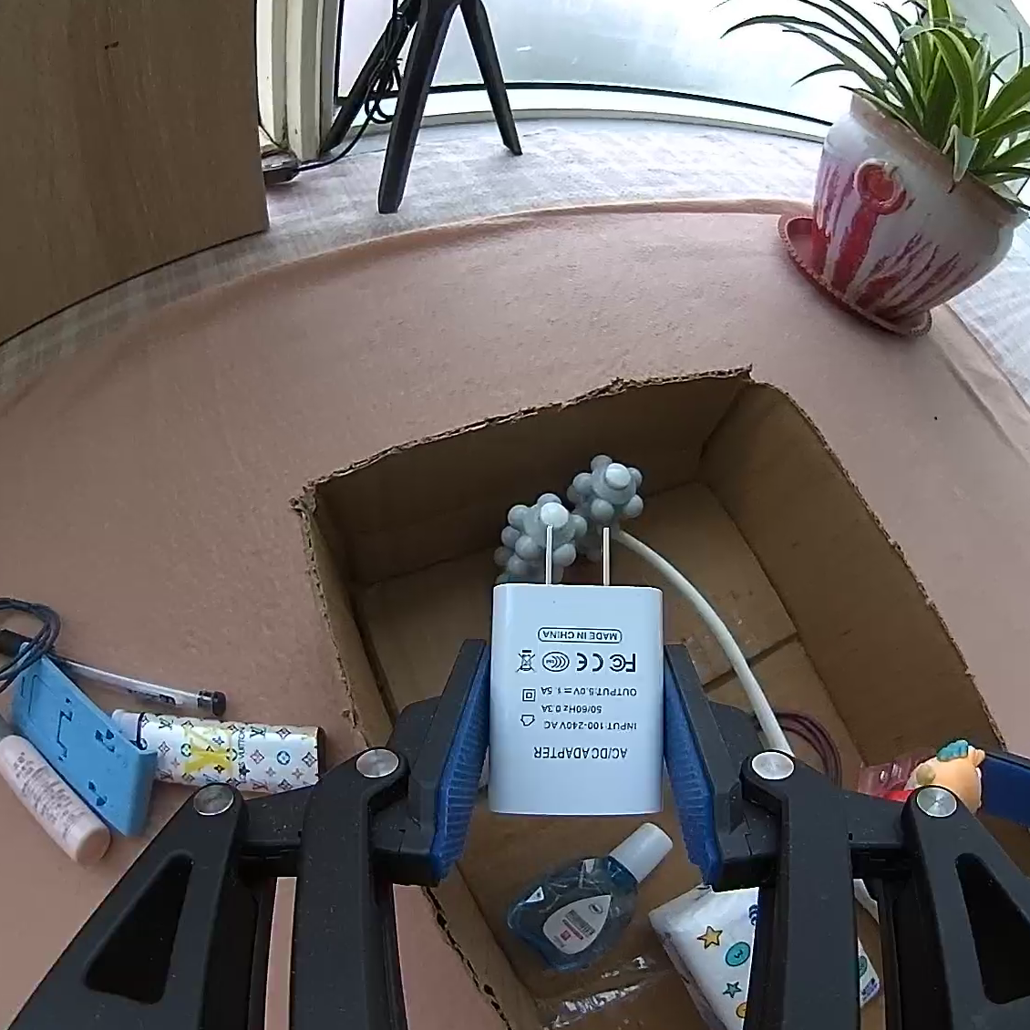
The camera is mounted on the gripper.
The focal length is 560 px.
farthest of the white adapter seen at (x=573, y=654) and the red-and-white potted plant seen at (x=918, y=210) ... the red-and-white potted plant
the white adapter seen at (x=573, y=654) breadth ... 33 mm
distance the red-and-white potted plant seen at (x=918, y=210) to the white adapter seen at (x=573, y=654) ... 348 mm
